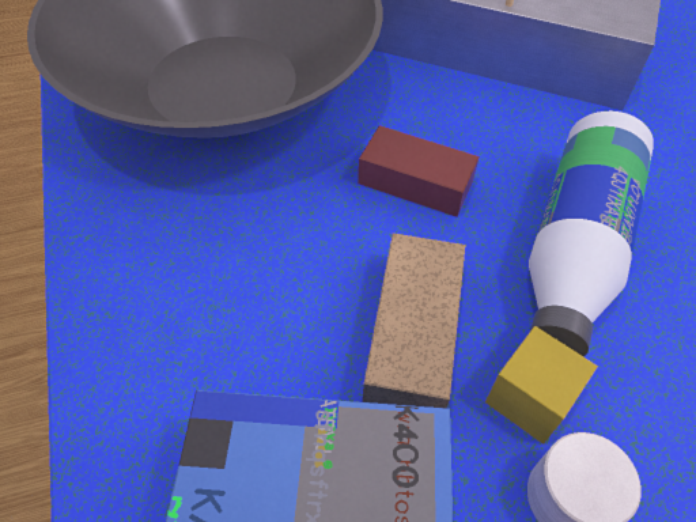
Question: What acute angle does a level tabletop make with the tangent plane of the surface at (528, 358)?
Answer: approx. 0°

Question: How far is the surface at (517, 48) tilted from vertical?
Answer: approx. 0°

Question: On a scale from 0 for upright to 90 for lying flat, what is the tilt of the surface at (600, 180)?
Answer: approx. 81°

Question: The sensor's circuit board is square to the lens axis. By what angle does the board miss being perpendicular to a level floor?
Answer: approx. 54°

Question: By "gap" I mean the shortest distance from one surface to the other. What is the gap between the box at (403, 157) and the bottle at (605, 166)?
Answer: approx. 4.9 centimeters

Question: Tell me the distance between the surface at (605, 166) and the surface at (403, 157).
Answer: approx. 12.0 centimeters

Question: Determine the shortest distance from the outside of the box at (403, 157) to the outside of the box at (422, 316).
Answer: approx. 4.2 centimeters

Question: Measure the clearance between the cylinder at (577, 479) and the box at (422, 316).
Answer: approx. 4.9 centimeters

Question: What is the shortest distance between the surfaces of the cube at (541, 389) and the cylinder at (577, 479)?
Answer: approx. 0.6 centimeters

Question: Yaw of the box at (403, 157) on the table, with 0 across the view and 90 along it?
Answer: approx. 24°

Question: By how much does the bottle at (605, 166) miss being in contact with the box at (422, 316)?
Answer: approx. 3.7 centimeters

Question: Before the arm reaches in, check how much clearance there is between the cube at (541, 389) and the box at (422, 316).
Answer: approx. 2.1 centimeters

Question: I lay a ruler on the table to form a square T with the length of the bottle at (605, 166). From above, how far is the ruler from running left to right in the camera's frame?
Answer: approx. 22°

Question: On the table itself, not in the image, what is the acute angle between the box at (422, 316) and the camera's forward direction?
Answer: approx. 10°

